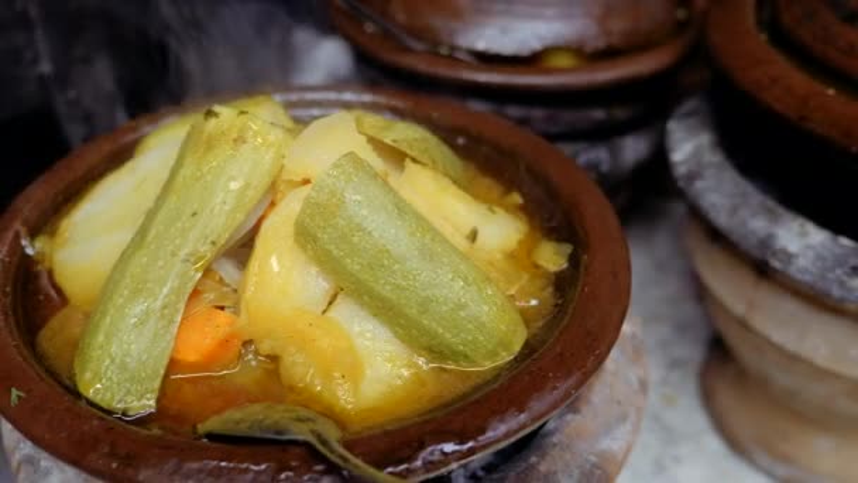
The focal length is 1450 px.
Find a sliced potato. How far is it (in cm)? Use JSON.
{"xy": [123, 206], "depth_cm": 53.8}
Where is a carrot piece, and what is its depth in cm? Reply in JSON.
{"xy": [208, 338], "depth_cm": 49.9}
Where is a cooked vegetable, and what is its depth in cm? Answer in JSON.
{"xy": [174, 257], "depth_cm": 49.7}
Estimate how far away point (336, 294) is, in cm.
50.0
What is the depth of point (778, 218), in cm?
63.9
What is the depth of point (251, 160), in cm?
50.5
